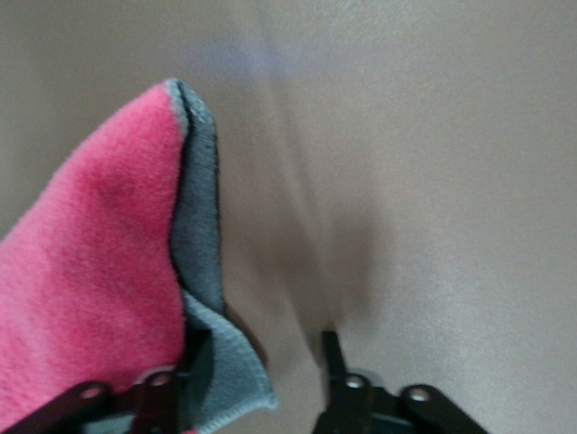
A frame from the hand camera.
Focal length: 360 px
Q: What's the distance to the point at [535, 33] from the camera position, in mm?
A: 117 millimeters
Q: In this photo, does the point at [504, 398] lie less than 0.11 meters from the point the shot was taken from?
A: No
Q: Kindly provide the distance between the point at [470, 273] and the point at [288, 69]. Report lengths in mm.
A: 103 millimeters
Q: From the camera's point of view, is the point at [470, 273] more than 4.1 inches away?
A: Yes
